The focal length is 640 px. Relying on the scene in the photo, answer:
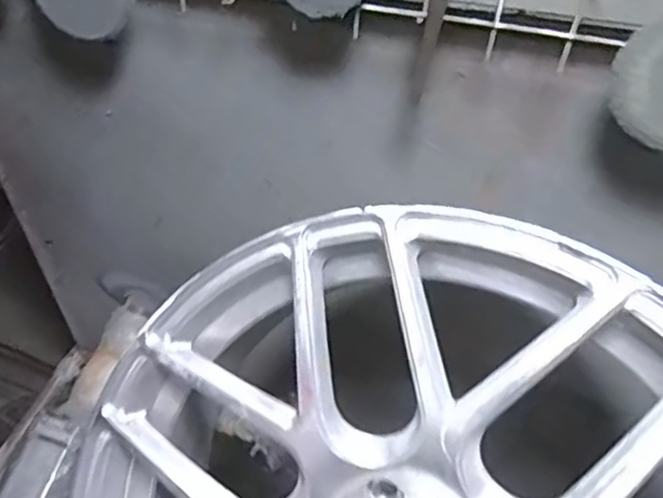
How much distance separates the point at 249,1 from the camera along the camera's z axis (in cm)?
58.3

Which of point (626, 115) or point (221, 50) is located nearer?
point (626, 115)

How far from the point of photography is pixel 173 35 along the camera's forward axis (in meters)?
0.618

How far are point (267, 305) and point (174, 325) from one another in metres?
0.079

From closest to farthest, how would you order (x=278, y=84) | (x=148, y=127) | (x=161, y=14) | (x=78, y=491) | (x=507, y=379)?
(x=507, y=379) → (x=78, y=491) → (x=161, y=14) → (x=278, y=84) → (x=148, y=127)

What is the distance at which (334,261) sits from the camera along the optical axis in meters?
0.516

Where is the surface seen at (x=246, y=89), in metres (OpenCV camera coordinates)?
(-0.091, -0.169, 0.663)

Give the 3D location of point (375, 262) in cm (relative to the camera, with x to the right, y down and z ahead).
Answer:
(3.3, 1.0, 52.2)

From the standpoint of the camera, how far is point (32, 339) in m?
1.829

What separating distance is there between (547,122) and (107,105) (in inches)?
19.20

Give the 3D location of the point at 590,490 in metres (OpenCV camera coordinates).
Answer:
(0.161, 0.152, 0.433)

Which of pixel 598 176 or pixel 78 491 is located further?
pixel 598 176

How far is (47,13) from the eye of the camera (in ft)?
1.926

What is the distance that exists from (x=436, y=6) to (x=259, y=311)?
0.278m

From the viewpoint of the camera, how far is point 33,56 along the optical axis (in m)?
0.696

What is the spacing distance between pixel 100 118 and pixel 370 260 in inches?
16.80

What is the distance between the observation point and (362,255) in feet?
1.693

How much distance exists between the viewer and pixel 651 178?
60.9 centimetres

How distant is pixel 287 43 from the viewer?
619 millimetres

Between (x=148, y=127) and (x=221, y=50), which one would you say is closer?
(x=221, y=50)

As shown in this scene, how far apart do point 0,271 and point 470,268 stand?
1.565 m

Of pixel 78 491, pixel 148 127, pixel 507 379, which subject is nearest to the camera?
pixel 507 379

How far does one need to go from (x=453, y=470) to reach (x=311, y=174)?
367mm
